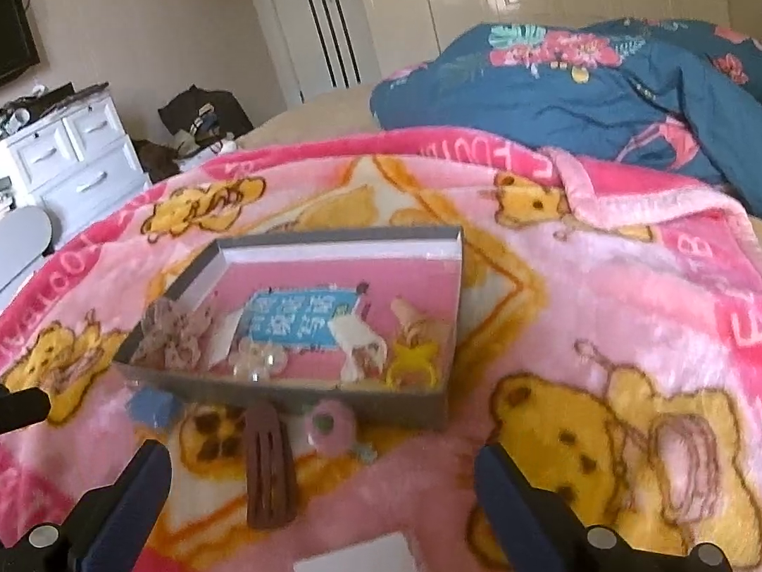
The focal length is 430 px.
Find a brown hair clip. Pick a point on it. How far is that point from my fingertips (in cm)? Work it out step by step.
Where the fingertips would meet: pixel (326, 453), depth ~ 12.9 cm
Brown hair clip: pixel (273, 492), depth ~ 26.9 cm
Forward = object depth - fingertip depth = 26.9 - 12.9 = 14.0 cm
Right of the fingertips ~ -3.3 cm
Down from the fingertips ~ 6.7 cm
Straight-line distance = sqrt(forward**2 + right**2 + down**2) = sqrt(14.0**2 + (-3.3)**2 + 6.7**2) = 15.9 cm
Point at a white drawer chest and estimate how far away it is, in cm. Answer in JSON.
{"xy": [73, 164], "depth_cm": 133.7}
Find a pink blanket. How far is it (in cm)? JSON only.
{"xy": [636, 351], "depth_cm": 28.1}
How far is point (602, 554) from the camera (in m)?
0.064
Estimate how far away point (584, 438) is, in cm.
24.4
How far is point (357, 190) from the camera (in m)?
0.639
